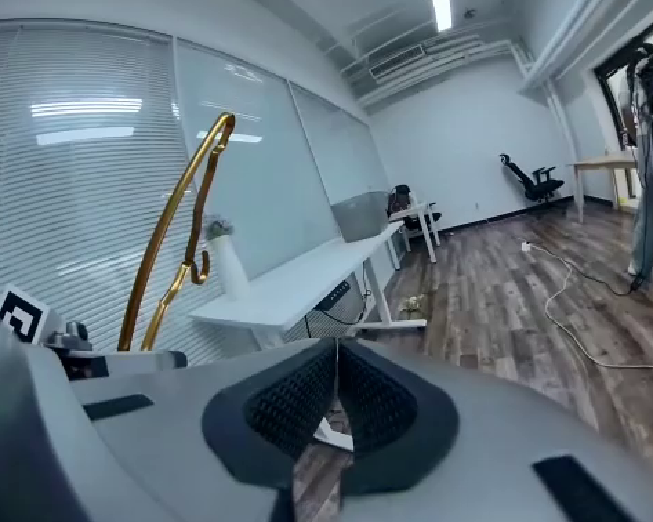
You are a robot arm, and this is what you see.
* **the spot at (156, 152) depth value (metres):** 0.73
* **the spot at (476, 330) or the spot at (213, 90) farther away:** spot at (476, 330)
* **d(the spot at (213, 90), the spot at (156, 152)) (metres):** 0.61
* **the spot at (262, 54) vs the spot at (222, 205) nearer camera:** spot at (222, 205)
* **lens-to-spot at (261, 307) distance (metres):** 0.58
